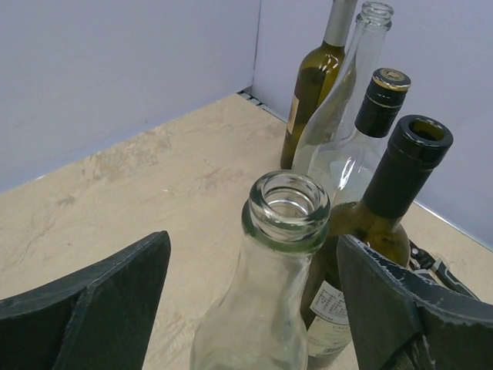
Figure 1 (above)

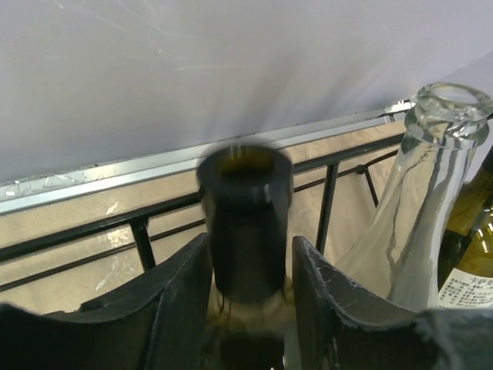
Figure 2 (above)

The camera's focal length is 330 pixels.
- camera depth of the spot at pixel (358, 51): 10.8 in
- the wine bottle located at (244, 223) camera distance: 3.9 in
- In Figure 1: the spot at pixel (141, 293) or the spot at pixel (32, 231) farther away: the spot at pixel (32, 231)
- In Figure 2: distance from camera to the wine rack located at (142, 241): 4.7 in
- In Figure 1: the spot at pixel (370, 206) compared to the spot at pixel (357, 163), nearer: the spot at pixel (370, 206)
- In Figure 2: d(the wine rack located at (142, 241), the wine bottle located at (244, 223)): 1.7 in
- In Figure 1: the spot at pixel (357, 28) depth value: 11.7 in
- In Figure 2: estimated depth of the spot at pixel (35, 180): 12.1 in
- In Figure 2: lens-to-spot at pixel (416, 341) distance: 1.2 in
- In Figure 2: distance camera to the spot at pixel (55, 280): 11.1 in
